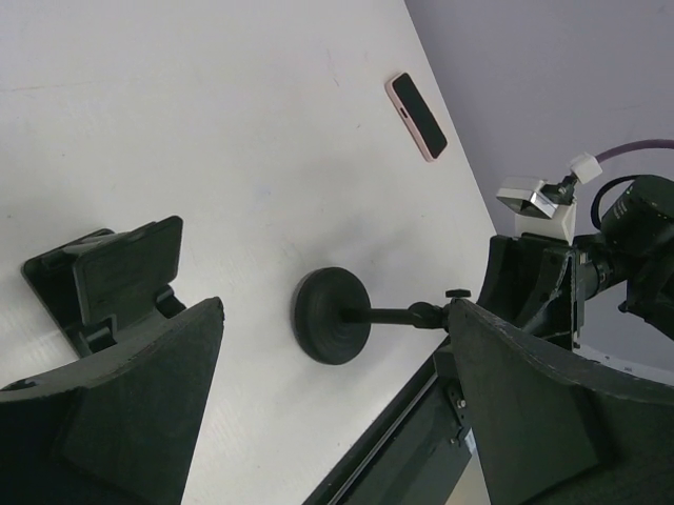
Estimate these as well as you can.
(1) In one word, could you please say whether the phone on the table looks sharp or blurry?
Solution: Sharp
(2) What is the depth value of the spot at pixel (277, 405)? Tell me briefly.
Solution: It's about 418 mm away.
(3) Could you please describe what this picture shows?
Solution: A gripper's dark fingers reach over a white table holding a phone in a pink case, a black folding stand and a black round-based object, with robotic equipment at the right.
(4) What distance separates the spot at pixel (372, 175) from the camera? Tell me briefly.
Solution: Looks like 592 mm.
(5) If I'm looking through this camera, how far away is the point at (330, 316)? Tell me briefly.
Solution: Maybe 467 mm.
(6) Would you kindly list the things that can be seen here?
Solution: I can see a phone in a pink case, a black folding stand, a black round-based object with a rod, a white table, dark gripper fingers and robotic equipment.
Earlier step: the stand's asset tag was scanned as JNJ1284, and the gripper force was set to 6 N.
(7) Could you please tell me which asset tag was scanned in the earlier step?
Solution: The scanned asset tag was JNJ1284.
